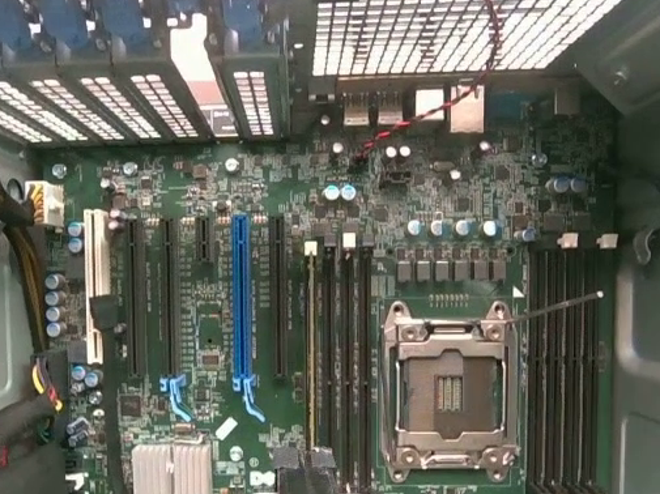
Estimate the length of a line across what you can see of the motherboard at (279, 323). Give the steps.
Physical size ≈ 31.9 cm
Endpoints: (49, 319), (612, 330)
Apparent size = √((612 - 49)² + (330 - 319)²) = 563 px
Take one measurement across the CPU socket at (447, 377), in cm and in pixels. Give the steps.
Physical size ≈ 8.4 cm
Endpoints: (447, 318), (449, 467)
Apparent size = √((449 - 447)² + (467 - 318)²) = 149 px
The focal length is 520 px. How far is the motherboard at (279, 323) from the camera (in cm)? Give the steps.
Distance from the camera = focal length · physical size / apparent size = 520 · 31.9 / 563 = 29.5 cm
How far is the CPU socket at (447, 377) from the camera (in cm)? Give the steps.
Distance from the camera = focal length · physical size / apparent size = 520 · 8.4 / 149 = 29.3 cm
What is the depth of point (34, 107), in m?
0.231
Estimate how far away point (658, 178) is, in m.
0.253
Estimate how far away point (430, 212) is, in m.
0.289
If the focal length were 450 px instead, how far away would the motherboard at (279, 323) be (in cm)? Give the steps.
Distance from the camera = focal length · physical size / apparent size = 450 · 31.9 / 563 = 25.5 cm
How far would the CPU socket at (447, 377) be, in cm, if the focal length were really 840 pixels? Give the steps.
Distance from the camera = focal length · physical size / apparent size = 840 · 8.4 / 149 = 47.4 cm
